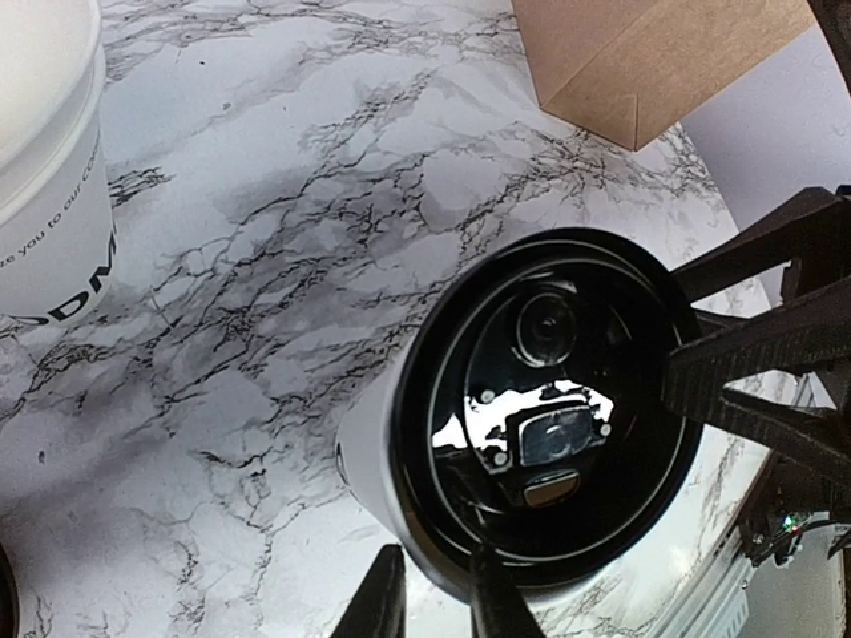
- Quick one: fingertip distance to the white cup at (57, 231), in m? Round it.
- 0.13 metres
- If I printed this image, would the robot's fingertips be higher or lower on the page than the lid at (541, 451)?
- lower
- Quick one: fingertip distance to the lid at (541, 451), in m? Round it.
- 0.04 metres
